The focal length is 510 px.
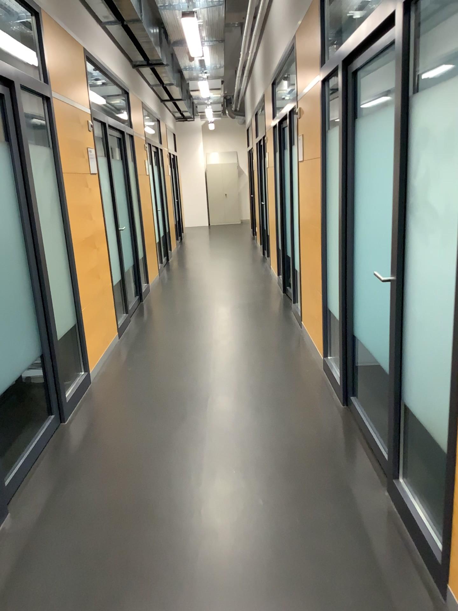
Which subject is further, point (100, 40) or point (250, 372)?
point (100, 40)

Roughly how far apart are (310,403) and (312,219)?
4.76 feet

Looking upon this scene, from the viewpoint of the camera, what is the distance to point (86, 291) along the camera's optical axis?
3.88 meters

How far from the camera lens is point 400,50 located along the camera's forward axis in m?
1.89

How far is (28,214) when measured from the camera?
2818 millimetres

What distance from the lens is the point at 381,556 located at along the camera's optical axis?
1.99m

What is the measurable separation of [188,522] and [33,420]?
1.43 meters

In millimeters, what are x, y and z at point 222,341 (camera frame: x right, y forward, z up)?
(-57, 4676, -393)

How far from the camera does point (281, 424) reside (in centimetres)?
307

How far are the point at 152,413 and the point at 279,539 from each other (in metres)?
1.43

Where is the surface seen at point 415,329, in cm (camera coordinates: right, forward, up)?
(73, 196, -12)

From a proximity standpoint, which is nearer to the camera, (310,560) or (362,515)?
(310,560)

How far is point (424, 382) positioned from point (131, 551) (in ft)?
4.49

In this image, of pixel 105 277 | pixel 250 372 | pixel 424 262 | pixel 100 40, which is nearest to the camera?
pixel 424 262

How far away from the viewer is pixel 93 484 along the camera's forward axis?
8.44 feet

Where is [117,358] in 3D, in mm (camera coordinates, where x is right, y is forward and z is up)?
(-951, 4324, -507)

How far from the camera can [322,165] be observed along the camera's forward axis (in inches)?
137

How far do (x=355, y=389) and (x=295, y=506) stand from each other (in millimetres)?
1103

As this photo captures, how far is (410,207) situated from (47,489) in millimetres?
2148

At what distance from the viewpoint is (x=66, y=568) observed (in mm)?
2014

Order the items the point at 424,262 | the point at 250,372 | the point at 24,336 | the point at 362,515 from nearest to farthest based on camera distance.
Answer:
the point at 424,262
the point at 362,515
the point at 24,336
the point at 250,372

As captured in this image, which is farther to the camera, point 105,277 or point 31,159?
point 105,277

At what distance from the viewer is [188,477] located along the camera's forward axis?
259 centimetres
